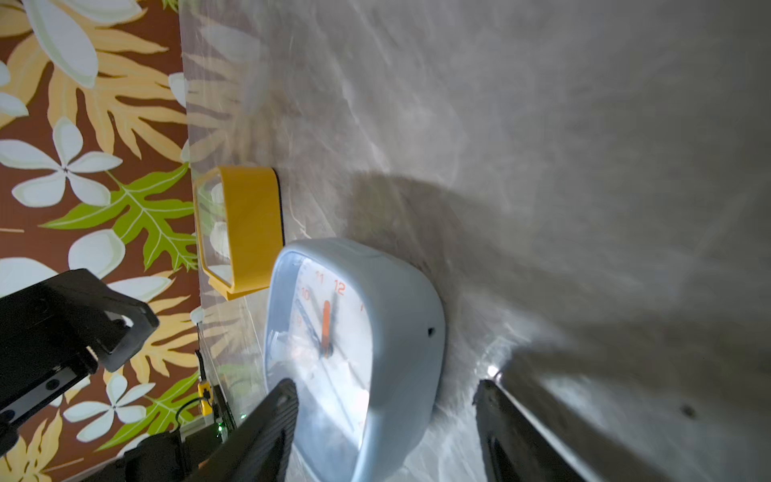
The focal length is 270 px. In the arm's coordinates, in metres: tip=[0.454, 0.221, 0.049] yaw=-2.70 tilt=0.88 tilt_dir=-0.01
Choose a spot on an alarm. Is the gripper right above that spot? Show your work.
Alarm: pixel (378, 344)
Spot straight below the gripper: (385, 394)
Error right in the picture ≈ 0.000 m
Error up in the picture ≈ 0.018 m
Picture right, in the arm's axes = (cos(yaw), sin(yaw)) = (cos(-2.70), sin(-2.70)) = (-0.904, -0.427)
Picture up, in the arm's axes = (-sin(yaw), cos(yaw)) = (0.427, -0.904)
Move = error right × picture right + error up × picture up = 0.000 × (-0.904, -0.427) + 0.018 × (0.427, -0.904) = (0.008, -0.016) m
Target = tip + move = (0.454, 0.221) + (0.008, -0.016) = (0.462, 0.205) m
Distance to move = √(0.008² + (-0.016)²) = 0.018 m
Lined up (within 0.02 m)? 0.018 < 0.02, so yes
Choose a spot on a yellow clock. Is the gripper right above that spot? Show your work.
Yellow clock: pixel (237, 199)
Spot straight below the gripper: (385, 394)
Error right in the picture ≈ -0.164 m
Error up in the picture ≈ 0.065 m
Picture right, in the arm's axes = (cos(yaw), sin(yaw)) = (cos(-2.70), sin(-2.70)) = (-0.904, -0.427)
Picture up, in the arm's axes = (-sin(yaw), cos(yaw)) = (0.427, -0.904)
Move = error right × picture right + error up × picture up = -0.164 × (-0.904, -0.427) + 0.065 × (0.427, -0.904) = (0.176, 0.011) m
Target = tip + move = (0.454, 0.221) + (0.176, 0.011) = (0.630, 0.232) m
Distance to move = √(0.176² + 0.011²) = 0.176 m
Lined up (within 0.02 m)? 0.176 ≥ 0.02, so no
